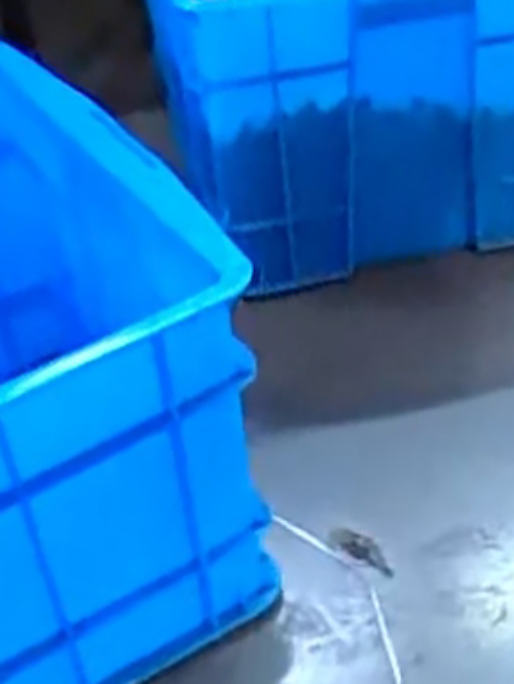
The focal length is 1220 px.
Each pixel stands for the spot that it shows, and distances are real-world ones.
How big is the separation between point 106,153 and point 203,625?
326mm

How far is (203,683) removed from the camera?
2.779 feet

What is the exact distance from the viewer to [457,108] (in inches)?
41.69

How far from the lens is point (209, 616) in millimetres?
842

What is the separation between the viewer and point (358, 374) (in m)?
1.058

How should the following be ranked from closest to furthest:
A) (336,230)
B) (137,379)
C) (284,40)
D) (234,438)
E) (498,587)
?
(137,379) < (234,438) < (498,587) < (284,40) < (336,230)

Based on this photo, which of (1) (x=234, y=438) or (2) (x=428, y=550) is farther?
(2) (x=428, y=550)

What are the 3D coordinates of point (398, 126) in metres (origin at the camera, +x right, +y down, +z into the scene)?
(0.125, -0.189, 1.082)

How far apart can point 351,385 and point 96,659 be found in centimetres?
35.7

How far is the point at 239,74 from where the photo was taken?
100.6 centimetres

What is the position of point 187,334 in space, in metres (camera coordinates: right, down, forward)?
(-0.038, -0.004, 0.678)

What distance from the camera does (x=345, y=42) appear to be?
993 mm

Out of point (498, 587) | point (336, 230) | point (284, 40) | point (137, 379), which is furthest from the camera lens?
point (336, 230)

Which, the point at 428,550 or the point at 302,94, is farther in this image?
the point at 302,94

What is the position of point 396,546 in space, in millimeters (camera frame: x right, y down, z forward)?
(104, 153, 900)

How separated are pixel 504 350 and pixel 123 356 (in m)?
0.492

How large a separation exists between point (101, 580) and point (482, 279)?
0.503 metres

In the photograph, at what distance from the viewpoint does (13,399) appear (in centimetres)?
63.8

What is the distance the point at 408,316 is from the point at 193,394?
397mm

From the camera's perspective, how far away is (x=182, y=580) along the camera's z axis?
807 millimetres

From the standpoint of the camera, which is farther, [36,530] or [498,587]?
[498,587]

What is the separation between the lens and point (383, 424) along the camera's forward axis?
100.3 centimetres

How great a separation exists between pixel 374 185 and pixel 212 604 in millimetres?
474
